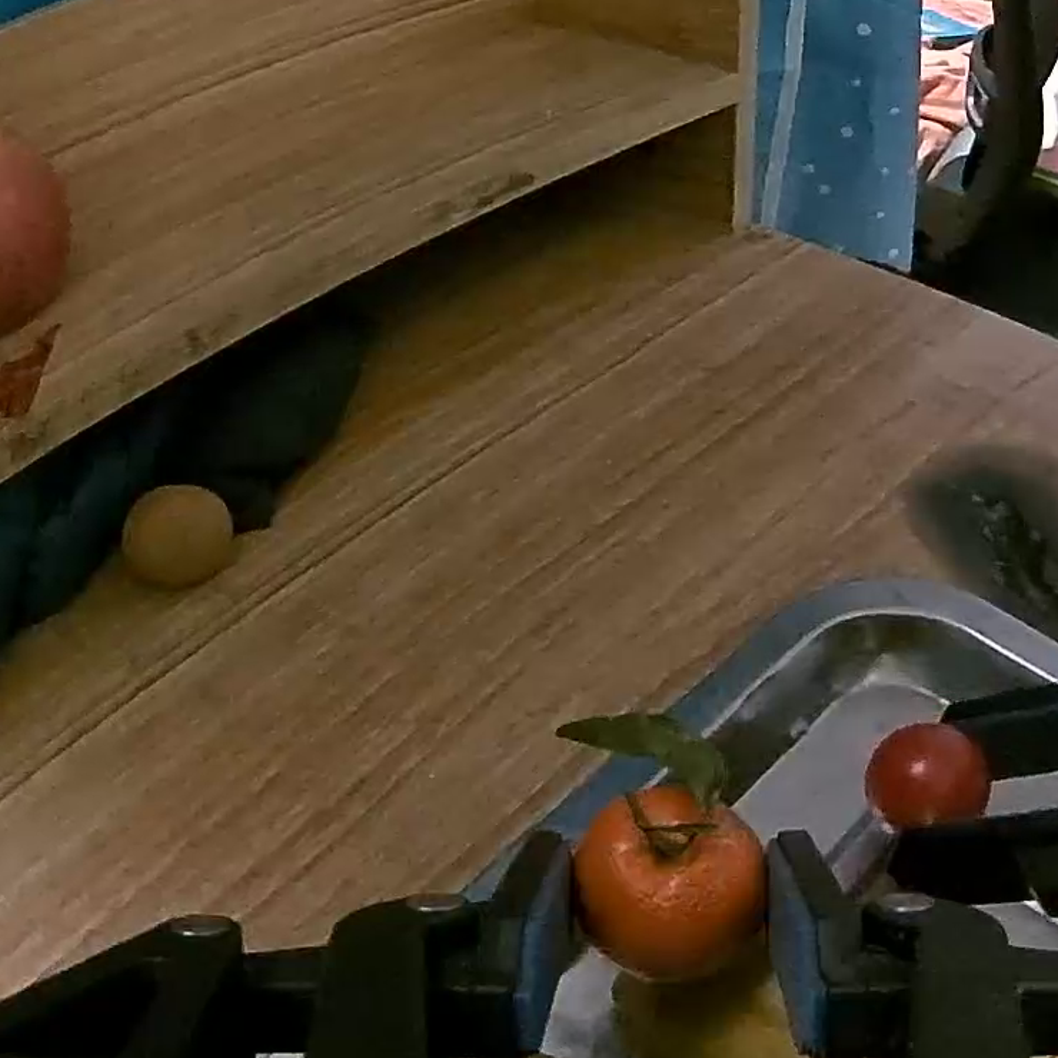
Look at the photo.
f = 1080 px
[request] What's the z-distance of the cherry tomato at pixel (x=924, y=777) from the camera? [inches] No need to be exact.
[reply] 8 inches
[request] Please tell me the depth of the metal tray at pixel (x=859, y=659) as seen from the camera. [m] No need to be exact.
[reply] 0.24 meters
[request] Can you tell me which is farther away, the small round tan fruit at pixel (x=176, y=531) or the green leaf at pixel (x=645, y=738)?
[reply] the small round tan fruit
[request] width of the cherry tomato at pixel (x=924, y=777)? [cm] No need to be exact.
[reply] 2 centimeters
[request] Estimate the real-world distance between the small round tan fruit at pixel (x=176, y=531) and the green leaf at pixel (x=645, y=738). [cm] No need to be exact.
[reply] 16 centimeters
